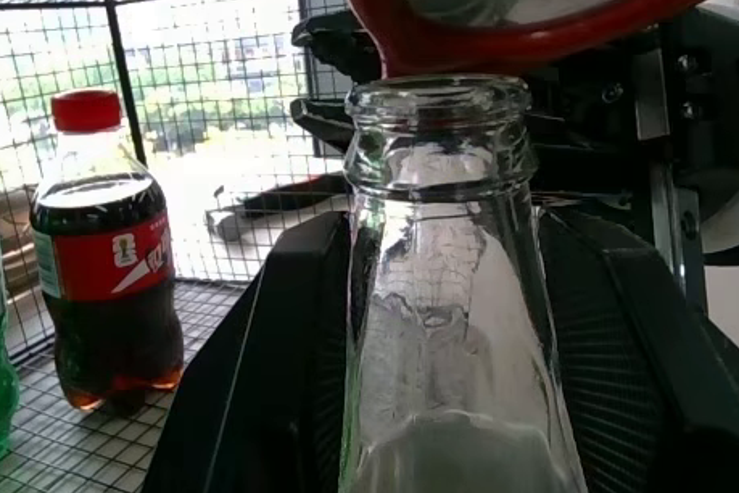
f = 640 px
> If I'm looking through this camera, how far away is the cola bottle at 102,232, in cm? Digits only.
28.9
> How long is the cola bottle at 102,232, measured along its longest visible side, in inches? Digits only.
6.3
